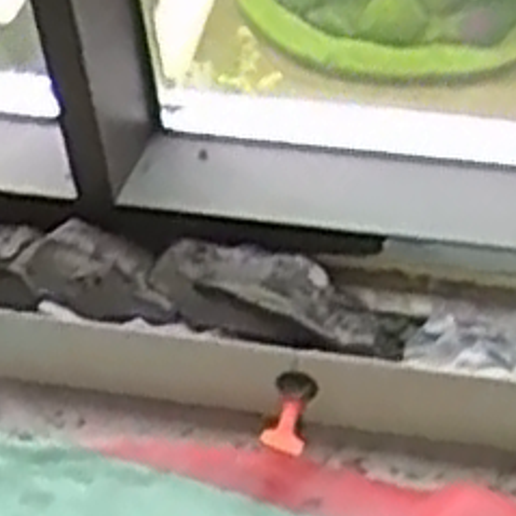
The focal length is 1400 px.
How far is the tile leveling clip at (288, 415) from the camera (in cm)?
106.7
